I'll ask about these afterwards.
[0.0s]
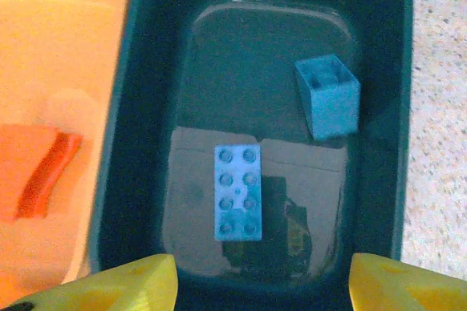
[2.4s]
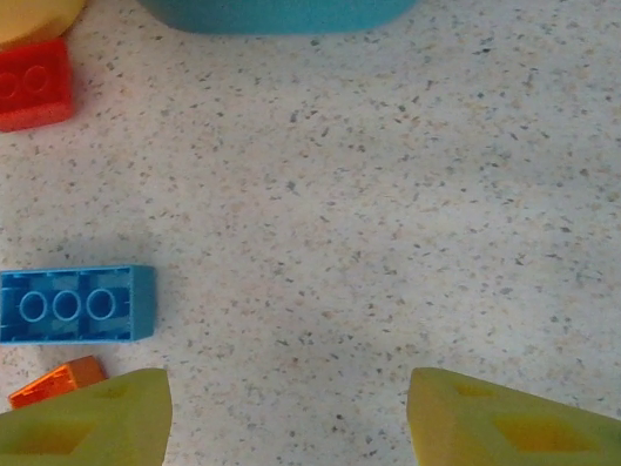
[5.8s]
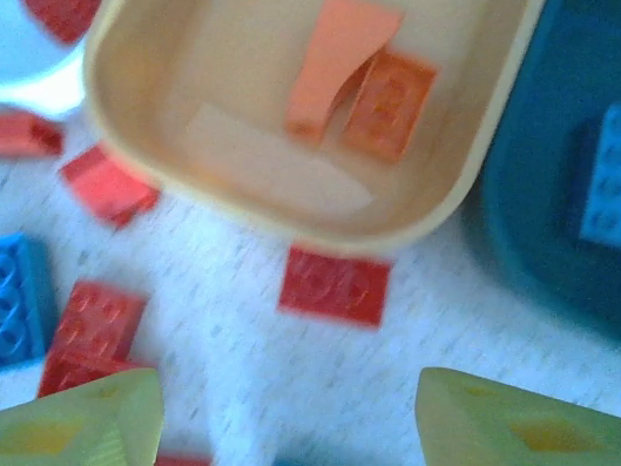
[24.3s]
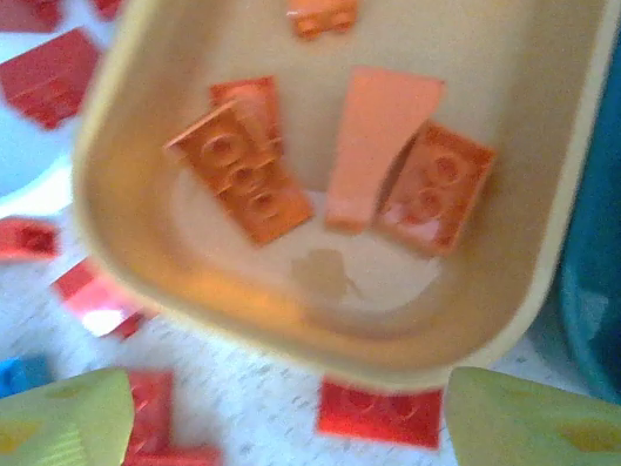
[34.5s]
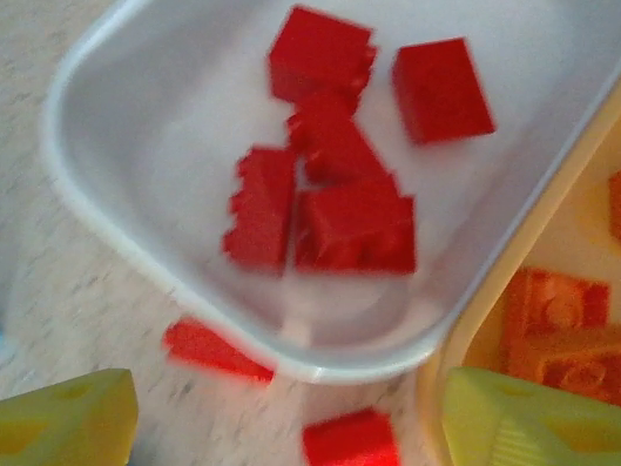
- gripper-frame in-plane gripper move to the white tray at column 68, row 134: 7.6 centimetres left, 2.8 centimetres up
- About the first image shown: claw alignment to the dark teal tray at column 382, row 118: 7.4 centimetres right, 0.7 centimetres up
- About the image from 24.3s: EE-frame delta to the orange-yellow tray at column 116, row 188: 6.6 centimetres left, 0.5 centimetres up, 9.6 centimetres forward
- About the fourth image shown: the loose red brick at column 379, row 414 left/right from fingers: 3.7 centimetres right
